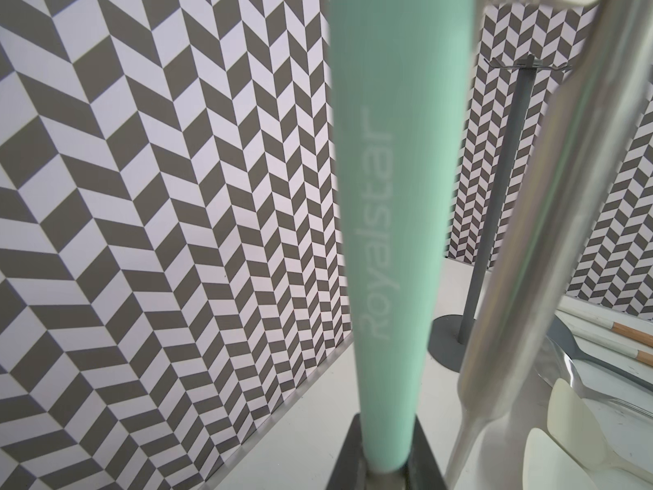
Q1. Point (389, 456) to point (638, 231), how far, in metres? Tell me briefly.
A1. Point (389, 456) and point (638, 231) sit about 0.770 m from each other.

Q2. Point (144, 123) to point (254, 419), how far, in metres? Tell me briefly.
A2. Point (144, 123) and point (254, 419) sit about 0.351 m from each other.

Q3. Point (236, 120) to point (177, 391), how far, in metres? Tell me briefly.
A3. Point (236, 120) and point (177, 391) sit about 0.262 m from each other.

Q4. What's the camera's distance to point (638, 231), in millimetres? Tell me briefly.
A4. The z-distance from the camera to point (638, 231) is 484 mm.

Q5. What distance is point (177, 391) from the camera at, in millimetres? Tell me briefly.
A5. Seen from the camera, point (177, 391) lies at a depth of 301 mm.

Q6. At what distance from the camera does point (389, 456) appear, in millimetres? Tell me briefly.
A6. The distance between the lens and point (389, 456) is 62 mm.

